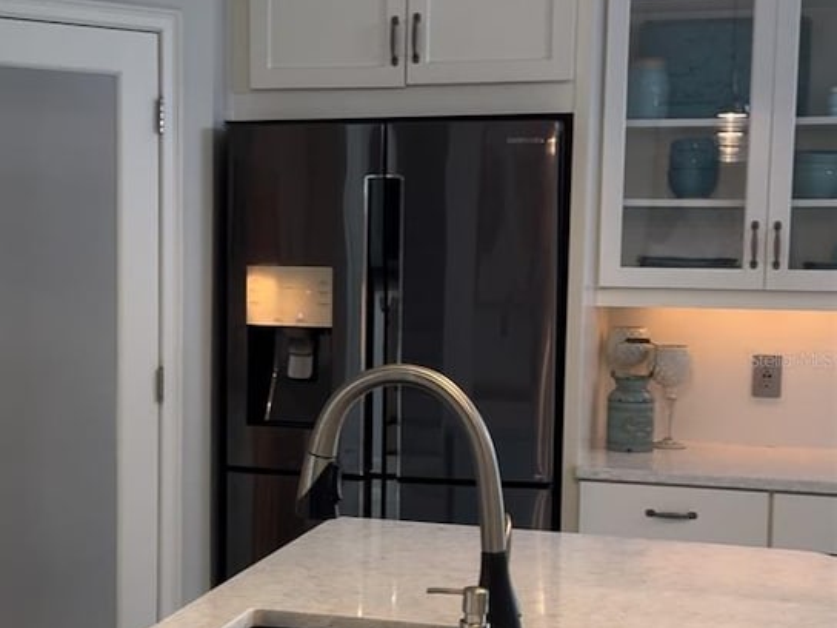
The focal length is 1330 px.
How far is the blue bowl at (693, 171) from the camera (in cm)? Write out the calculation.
Opposite edges: (693, 136), (693, 199)
Actual size ≈ 16.7 cm
Apparent size = 199 - 136 = 63 px
Distance = focal length * actual size / apparent size = 1330 * 16.7 / 63 = 352.6 cm
